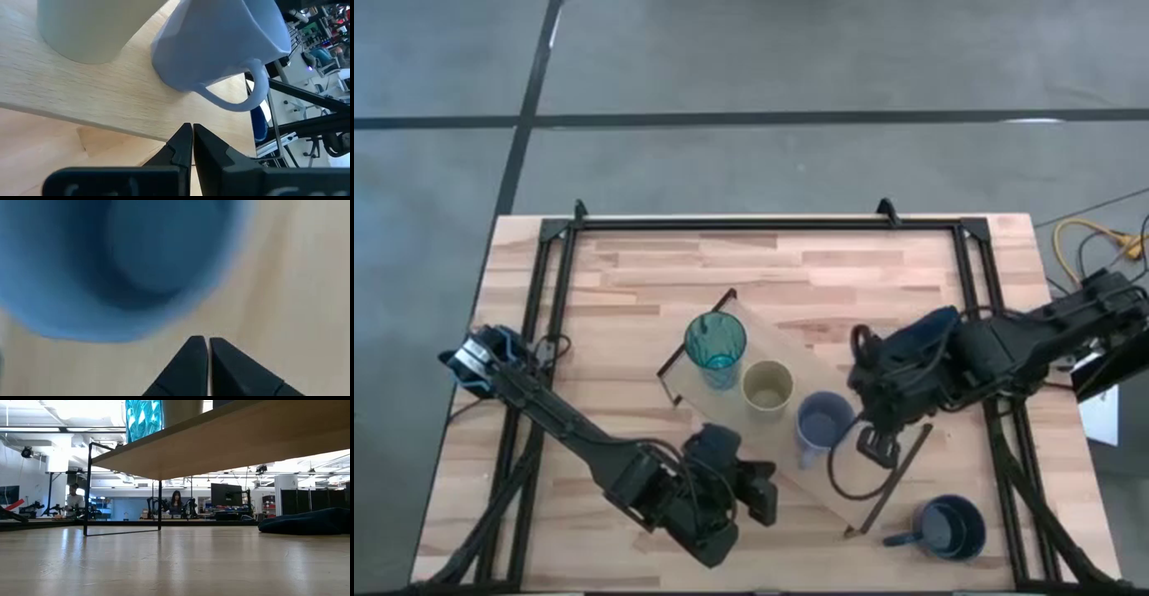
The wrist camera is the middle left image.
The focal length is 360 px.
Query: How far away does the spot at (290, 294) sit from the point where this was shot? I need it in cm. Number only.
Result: 18.1
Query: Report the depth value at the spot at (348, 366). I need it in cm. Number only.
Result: 17.5
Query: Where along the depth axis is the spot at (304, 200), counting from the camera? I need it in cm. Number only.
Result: 17.8
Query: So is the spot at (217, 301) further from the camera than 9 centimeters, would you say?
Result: yes
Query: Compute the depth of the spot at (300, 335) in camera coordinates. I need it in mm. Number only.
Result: 180
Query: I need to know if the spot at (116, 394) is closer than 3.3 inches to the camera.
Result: no
